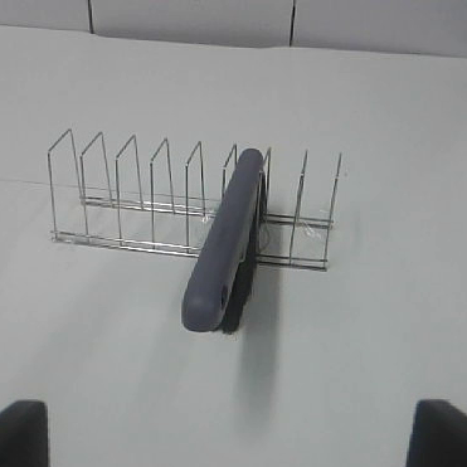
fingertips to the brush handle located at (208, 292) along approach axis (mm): 281
